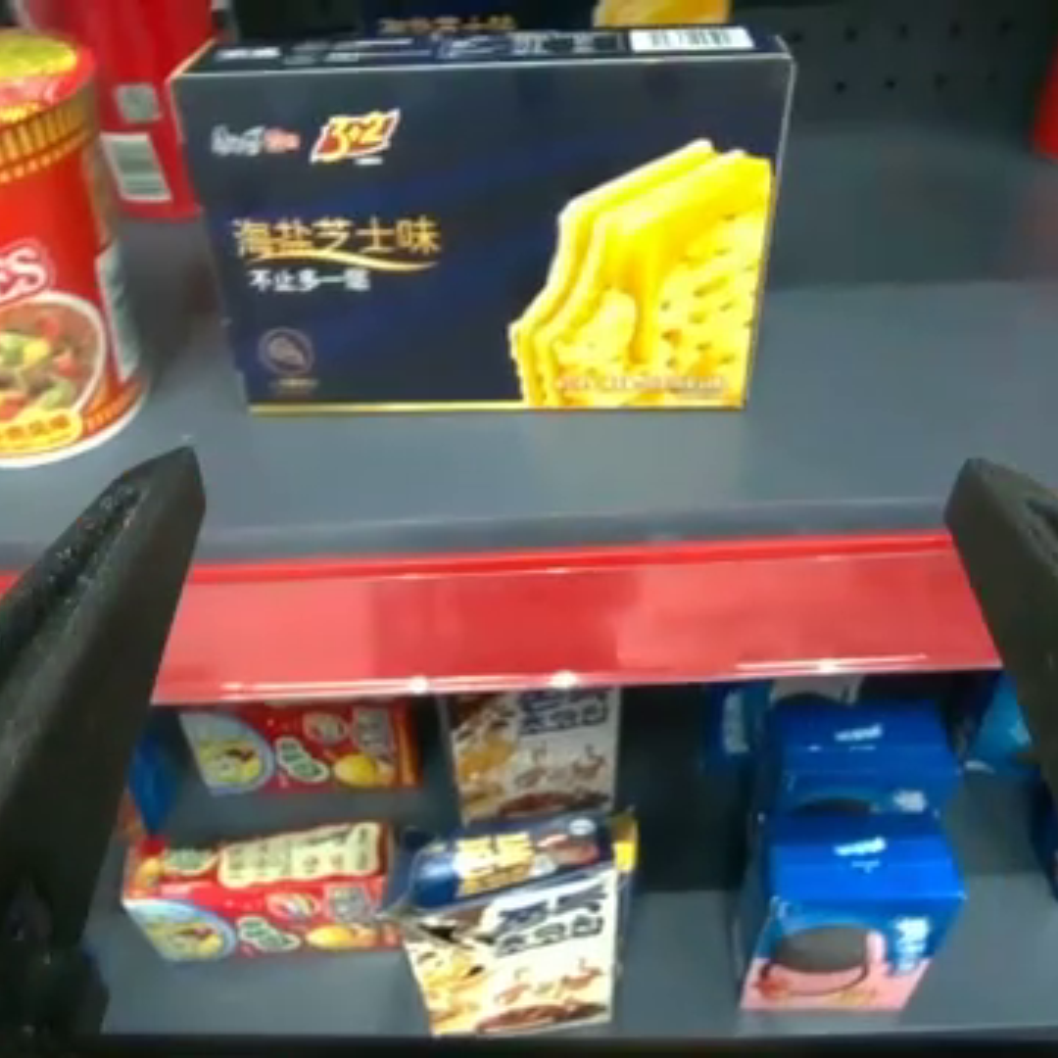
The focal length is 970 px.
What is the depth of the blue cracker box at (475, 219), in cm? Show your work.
Actual size ≈ 15.5 cm
Endpoints: (205, 222), (772, 216)
Size in pixels = √((772 - 205)² + (222 - 216)²) = 567 px
Distance from the camera = focal length · actual size / size in pixels = 970 · 15.5 / 567 = 26.5 cm
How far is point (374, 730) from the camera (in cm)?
63.3
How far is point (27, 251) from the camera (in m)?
0.251
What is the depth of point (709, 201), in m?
0.257
